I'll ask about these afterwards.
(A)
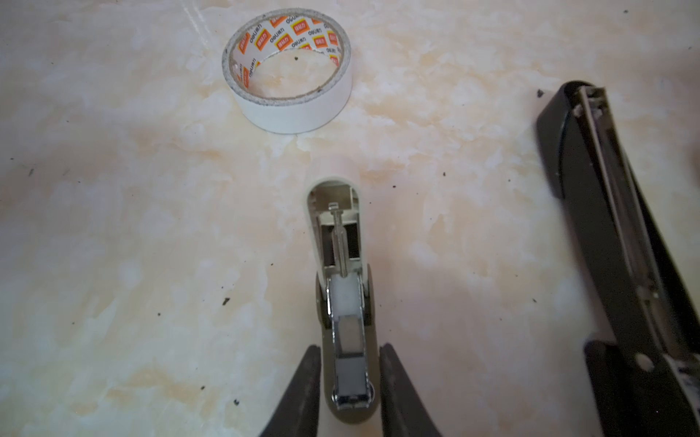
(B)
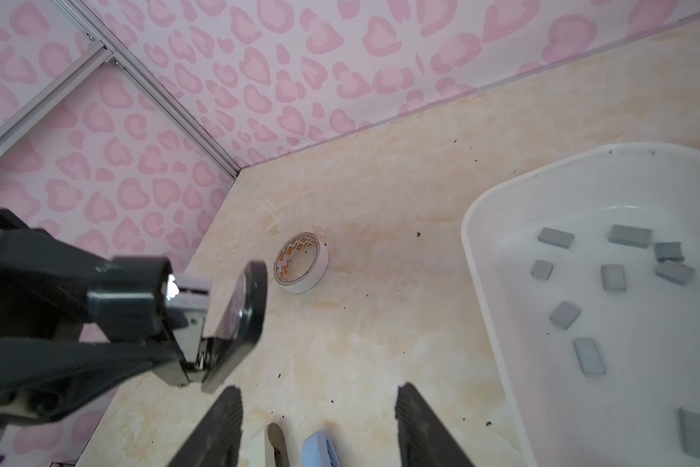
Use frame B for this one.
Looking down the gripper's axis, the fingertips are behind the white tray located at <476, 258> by 164mm.
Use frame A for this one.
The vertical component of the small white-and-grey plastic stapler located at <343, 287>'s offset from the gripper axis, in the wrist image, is 13mm up.
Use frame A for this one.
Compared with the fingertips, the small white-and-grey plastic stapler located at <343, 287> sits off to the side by 1mm to the left.
